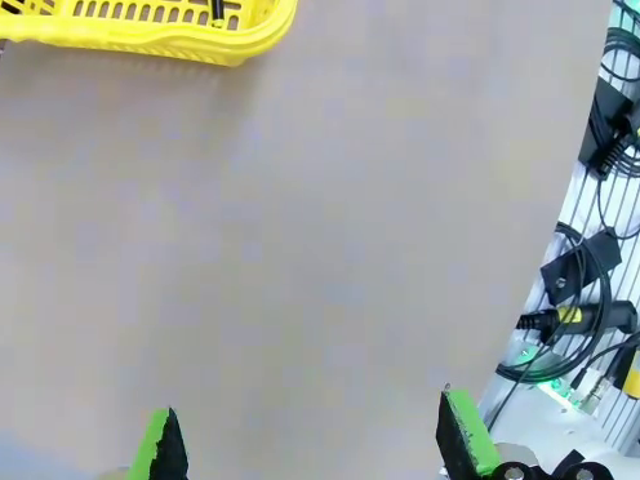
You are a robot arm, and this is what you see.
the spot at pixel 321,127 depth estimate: 41.7 cm.
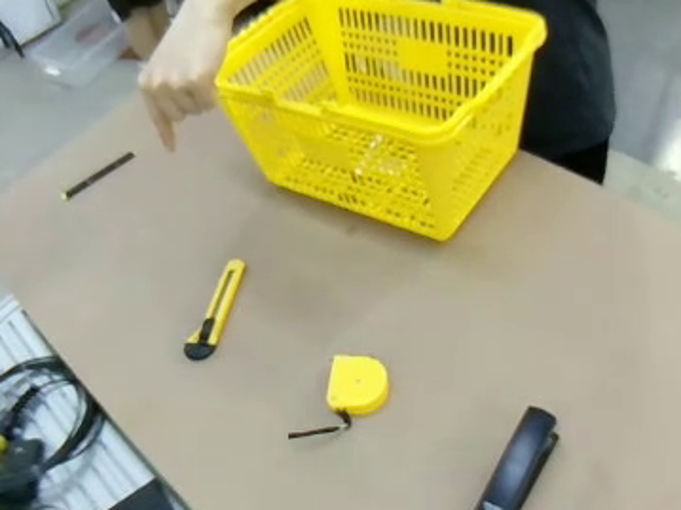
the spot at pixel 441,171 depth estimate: 68.2 cm.
